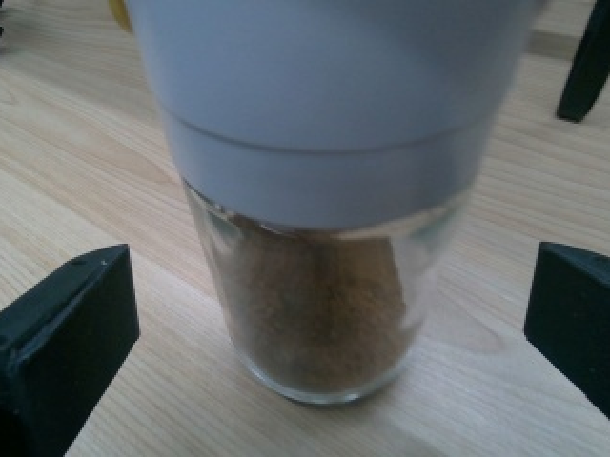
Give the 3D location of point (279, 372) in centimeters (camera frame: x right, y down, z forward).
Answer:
(-0.7, 3.8, 10.9)

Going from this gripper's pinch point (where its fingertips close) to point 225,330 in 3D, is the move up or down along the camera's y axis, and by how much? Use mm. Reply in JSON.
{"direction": "down", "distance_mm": 28}

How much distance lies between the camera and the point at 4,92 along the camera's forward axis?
0.259m

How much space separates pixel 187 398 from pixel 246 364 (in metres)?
0.020

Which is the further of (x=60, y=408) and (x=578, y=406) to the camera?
(x=578, y=406)

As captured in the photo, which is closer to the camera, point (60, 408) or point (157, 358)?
point (60, 408)

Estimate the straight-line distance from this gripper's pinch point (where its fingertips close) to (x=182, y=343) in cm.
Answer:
5.9

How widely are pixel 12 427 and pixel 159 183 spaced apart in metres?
0.148

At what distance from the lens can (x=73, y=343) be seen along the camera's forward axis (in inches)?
2.56

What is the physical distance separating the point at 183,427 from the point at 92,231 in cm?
9.6

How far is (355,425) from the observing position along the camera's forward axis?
0.116 metres

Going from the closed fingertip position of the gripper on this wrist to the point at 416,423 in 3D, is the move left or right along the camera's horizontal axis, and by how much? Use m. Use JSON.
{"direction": "right", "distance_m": 0.026}

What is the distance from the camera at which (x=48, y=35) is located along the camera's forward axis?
12.64 inches

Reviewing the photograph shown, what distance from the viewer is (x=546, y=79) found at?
24.9 centimetres

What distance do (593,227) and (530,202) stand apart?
0.024 meters

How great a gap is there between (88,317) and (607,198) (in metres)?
0.198

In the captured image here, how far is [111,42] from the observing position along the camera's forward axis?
30.5 centimetres

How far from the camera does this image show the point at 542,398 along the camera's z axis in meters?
0.121

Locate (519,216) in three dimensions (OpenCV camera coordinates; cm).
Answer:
(8.8, -0.5, 17.2)

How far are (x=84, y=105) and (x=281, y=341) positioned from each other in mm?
219

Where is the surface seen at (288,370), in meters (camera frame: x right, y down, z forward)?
(-0.004, 0.036, 0.106)

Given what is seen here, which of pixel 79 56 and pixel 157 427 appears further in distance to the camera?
pixel 79 56

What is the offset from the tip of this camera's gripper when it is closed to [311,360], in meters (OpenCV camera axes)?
(-0.003, 0.026, -0.012)

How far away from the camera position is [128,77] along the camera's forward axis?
26.7cm

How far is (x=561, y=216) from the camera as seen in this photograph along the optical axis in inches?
6.75

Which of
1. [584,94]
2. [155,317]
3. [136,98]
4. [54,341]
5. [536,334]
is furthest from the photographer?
[136,98]

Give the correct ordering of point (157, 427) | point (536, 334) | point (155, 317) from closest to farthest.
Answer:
point (536, 334) → point (157, 427) → point (155, 317)
